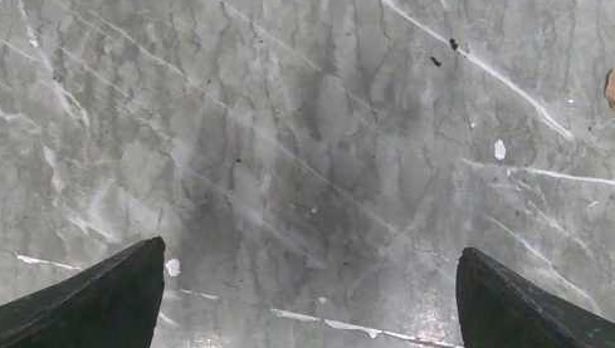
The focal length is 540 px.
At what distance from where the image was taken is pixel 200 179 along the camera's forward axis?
220 millimetres

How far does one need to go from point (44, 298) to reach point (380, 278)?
14.3cm

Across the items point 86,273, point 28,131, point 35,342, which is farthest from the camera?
point 28,131

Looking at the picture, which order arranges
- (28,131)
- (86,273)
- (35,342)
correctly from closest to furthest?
(35,342) < (86,273) < (28,131)

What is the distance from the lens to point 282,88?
22.4cm

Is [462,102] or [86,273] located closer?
[86,273]

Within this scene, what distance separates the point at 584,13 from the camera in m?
0.230

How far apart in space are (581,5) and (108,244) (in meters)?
0.221

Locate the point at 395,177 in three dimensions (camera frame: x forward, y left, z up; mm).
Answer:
(223, -37, -2)

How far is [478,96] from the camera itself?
0.226m

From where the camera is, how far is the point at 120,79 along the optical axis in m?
0.222

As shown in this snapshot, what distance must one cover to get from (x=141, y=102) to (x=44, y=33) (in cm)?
4.7

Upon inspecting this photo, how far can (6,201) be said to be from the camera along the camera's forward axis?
0.217m

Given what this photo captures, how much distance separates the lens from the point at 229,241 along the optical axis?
8.63 inches

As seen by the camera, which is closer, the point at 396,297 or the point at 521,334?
the point at 521,334

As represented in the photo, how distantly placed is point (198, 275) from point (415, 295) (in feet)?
0.291

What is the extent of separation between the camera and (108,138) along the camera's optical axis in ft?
0.722

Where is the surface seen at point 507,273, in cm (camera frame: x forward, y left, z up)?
(12.2, -4.6, -2.3)

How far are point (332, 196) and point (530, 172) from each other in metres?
0.084

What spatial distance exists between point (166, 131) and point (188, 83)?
0.021 meters

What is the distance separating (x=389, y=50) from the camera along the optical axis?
0.226 metres

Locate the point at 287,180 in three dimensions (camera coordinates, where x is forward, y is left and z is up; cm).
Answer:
(22.1, 0.8, -0.3)

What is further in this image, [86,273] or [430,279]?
[430,279]
